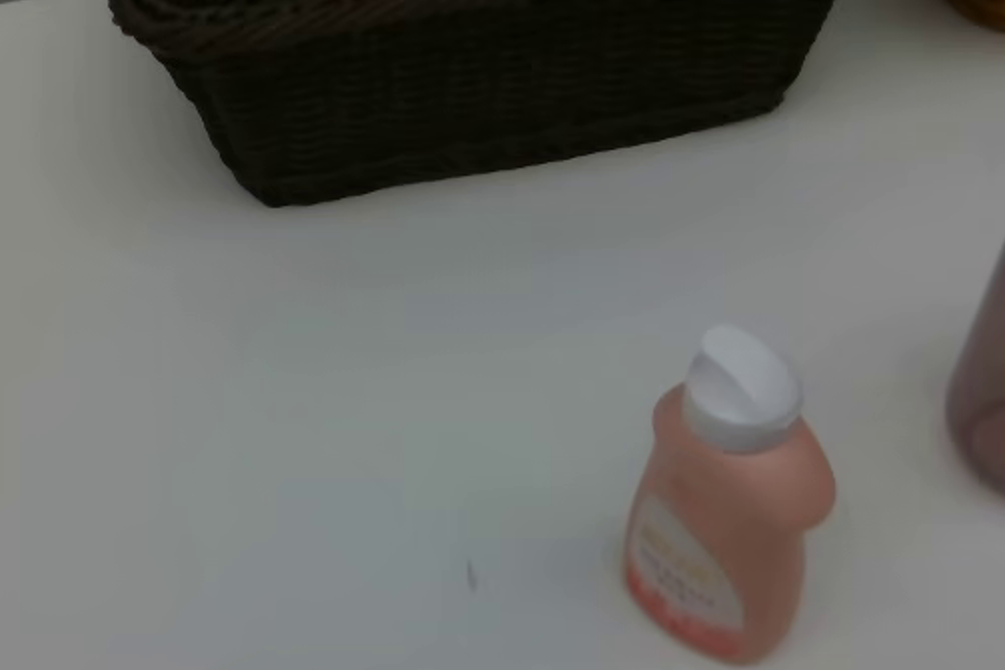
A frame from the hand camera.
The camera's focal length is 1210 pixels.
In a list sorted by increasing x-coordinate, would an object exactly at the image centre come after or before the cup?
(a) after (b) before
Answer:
b
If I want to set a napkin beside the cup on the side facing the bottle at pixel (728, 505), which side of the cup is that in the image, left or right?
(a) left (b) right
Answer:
a
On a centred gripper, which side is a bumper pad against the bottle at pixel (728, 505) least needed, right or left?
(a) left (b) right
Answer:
a
